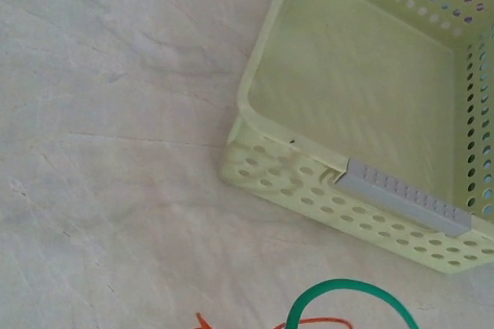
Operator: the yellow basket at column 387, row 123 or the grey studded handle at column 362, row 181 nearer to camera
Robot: grey studded handle
